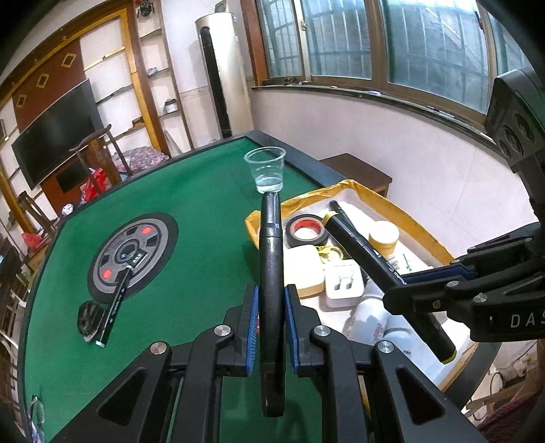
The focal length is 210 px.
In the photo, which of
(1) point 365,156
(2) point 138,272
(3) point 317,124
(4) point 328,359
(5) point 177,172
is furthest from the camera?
(3) point 317,124

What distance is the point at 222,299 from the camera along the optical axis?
0.820ft

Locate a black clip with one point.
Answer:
(89, 320)

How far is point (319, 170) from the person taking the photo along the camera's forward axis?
0.436 m

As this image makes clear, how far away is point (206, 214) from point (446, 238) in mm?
1022

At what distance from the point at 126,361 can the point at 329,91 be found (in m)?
1.409

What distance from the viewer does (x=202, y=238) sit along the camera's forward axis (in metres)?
0.340

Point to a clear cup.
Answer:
(266, 169)

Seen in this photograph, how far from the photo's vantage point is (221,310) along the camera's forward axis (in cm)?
23.9

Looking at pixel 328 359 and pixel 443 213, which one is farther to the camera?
pixel 443 213

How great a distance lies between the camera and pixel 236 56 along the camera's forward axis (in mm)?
1351

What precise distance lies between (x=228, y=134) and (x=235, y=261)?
6.116 feet

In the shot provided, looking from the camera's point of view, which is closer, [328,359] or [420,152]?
[328,359]

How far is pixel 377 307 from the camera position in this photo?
0.537ft

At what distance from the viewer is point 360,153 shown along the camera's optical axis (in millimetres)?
1056

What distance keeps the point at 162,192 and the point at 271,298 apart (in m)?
0.498

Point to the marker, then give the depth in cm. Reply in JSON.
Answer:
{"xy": [368, 252], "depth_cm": 12.7}

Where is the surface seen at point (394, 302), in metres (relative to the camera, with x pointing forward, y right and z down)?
(0.107, 0.076, 0.041)

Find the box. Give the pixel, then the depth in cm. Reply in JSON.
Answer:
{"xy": [422, 235], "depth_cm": 21.9}

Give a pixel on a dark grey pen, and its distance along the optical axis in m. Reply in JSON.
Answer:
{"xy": [270, 252], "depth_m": 0.123}

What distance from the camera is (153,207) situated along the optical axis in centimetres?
44.5

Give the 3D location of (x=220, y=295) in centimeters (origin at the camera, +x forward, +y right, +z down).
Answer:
(25.5, -6.3, 7.7)

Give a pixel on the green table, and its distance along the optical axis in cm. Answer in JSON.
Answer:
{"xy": [204, 204], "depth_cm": 41.3}
